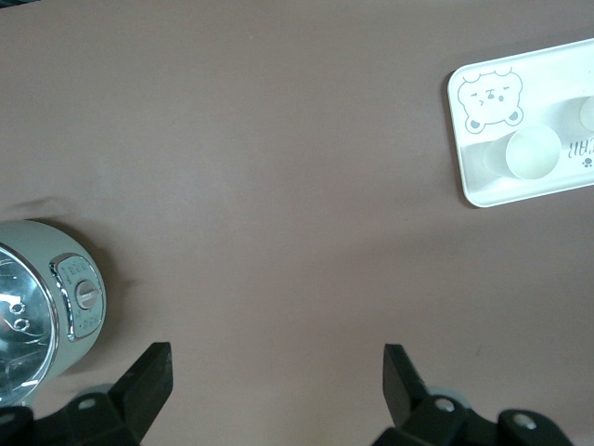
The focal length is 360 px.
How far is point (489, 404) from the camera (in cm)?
61.3
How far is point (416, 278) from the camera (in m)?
0.589
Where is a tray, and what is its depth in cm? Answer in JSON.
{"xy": [508, 95], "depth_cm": 56.0}
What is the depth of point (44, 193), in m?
0.568
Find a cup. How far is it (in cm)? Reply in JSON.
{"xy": [526, 153], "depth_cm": 51.3}
